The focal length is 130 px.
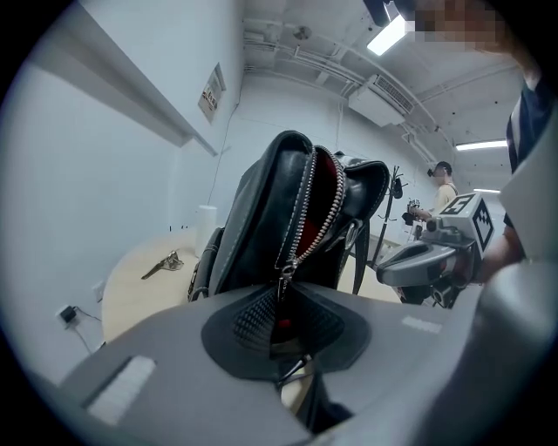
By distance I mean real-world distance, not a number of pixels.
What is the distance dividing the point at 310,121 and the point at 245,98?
1089 millimetres

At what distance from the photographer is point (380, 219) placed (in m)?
2.319

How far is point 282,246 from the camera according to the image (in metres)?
0.096

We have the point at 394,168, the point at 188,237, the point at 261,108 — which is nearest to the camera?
the point at 188,237

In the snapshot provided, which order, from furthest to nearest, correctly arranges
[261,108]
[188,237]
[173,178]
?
[261,108], [173,178], [188,237]

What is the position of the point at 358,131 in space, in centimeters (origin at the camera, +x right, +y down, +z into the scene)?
(143.7, -163.2, 195.4)

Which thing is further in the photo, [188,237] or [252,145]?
[252,145]

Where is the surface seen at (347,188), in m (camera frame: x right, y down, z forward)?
(0.056, -0.026, 0.102)

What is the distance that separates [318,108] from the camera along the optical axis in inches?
69.78

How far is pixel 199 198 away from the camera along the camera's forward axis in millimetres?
1462

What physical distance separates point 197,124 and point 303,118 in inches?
62.90

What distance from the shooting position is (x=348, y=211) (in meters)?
0.108

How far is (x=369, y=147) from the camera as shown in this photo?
2.043 m

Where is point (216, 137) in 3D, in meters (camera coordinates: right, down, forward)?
(-0.796, -1.019, 1.383)

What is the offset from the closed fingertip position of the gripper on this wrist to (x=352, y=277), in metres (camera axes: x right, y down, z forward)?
(0.271, 0.174, 0.341)

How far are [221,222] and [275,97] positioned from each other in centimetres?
210.9

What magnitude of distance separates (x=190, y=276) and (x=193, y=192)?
4.439 ft

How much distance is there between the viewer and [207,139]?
1198 mm

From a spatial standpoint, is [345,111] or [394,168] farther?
[345,111]

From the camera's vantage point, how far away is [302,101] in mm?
1709

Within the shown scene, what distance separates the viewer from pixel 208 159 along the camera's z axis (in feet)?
4.785

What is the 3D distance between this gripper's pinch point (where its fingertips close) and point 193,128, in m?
1.364

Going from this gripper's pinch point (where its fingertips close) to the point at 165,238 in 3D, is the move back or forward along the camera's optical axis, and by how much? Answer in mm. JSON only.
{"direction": "forward", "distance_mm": 344}

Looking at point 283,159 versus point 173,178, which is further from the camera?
point 173,178

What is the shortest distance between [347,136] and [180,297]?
274.8 cm

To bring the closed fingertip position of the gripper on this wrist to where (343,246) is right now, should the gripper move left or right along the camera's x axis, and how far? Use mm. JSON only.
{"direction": "right", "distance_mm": 50}

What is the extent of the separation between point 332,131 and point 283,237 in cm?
248.7
